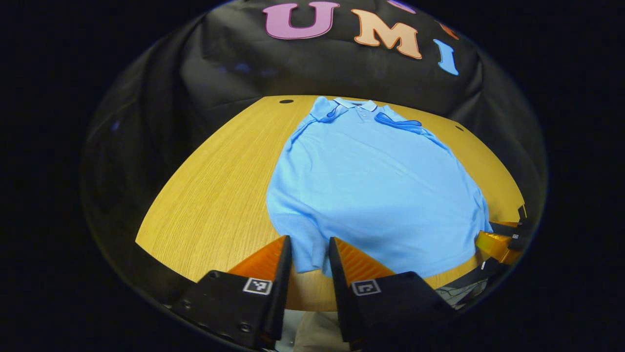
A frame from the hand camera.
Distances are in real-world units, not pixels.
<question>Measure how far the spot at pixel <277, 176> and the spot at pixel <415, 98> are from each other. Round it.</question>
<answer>75cm.</answer>
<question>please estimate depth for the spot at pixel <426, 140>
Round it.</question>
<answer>31cm.</answer>
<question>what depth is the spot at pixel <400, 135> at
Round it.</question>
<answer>31cm.</answer>
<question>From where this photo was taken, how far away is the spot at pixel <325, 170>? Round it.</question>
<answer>22cm.</answer>
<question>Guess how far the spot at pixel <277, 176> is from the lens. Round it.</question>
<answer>21cm.</answer>
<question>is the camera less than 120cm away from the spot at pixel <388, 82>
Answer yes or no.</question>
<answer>Yes.</answer>
